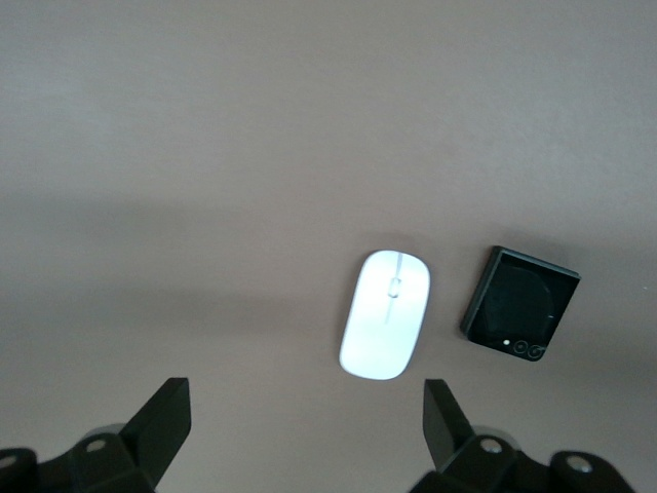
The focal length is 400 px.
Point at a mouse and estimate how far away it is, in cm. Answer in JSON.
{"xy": [391, 295], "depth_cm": 31.6}
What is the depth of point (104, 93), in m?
0.30
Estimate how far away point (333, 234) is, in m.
0.33
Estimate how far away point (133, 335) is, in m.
0.34
